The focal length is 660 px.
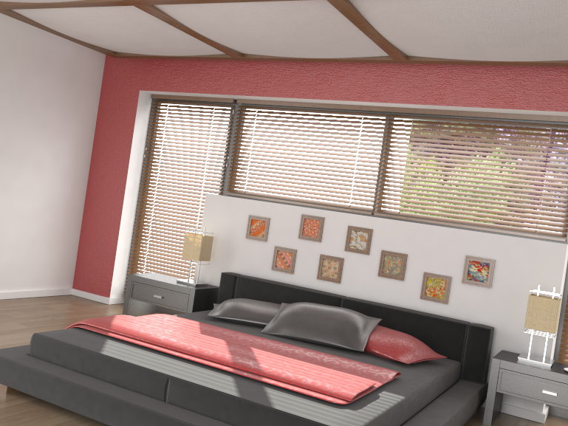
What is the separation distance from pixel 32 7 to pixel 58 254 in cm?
252

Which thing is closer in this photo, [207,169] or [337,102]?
[337,102]

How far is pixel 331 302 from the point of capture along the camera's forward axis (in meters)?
4.98

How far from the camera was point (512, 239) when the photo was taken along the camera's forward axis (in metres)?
4.62

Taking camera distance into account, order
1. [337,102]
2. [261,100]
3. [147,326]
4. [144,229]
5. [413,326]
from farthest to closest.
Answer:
1. [144,229]
2. [261,100]
3. [337,102]
4. [413,326]
5. [147,326]

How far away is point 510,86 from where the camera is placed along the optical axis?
15.7ft

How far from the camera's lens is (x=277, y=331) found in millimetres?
4401

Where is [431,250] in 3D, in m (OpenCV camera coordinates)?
(1.08, 0.27, 4.85)

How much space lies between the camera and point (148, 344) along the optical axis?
3.52 metres

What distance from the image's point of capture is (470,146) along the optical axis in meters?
5.11

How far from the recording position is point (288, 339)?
14.2ft

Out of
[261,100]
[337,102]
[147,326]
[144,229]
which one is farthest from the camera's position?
[144,229]

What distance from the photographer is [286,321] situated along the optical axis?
4.43m

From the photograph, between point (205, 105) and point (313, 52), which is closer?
point (313, 52)

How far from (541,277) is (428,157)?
1258 mm

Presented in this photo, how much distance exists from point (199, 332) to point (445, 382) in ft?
5.07

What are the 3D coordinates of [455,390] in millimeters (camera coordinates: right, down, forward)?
(1076, 1115, 4196)

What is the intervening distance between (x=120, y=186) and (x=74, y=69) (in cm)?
120

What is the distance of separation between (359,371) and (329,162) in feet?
7.60

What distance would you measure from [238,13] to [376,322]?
2.23 metres

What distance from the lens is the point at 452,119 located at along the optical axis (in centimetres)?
513

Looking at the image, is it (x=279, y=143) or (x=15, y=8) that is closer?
(x=15, y=8)

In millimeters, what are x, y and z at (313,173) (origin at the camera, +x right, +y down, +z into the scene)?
(250, -334, 5598)
